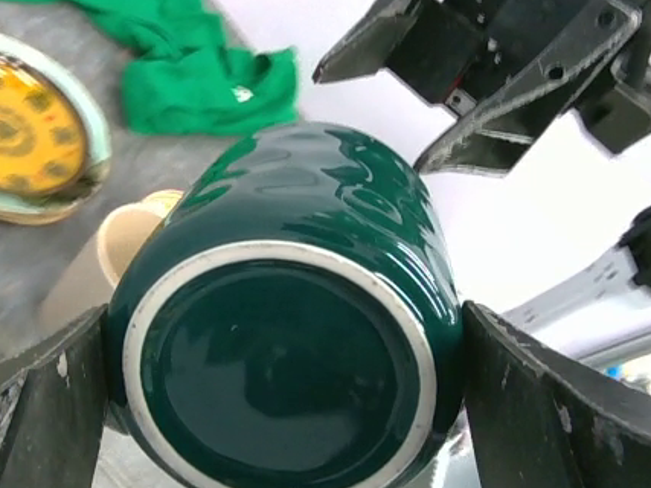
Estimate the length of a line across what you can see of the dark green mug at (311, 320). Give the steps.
Actual size ≈ 7.2 cm
Opposite edges: (108, 329), (457, 314)
Size in pixels = √((457 - 108)² + (329 - 314)²) = 349 px
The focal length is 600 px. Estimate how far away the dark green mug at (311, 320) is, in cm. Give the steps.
Distance from the camera = focal length × actual size / size in pixels = 600 × 7.2 / 349 = 12.4 cm
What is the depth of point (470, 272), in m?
1.058
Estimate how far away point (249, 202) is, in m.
0.121
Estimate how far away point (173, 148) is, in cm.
70.9
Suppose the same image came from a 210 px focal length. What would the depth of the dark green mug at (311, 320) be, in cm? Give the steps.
Distance from the camera = focal length × actual size / size in pixels = 210 × 7.2 / 349 = 4.3 cm
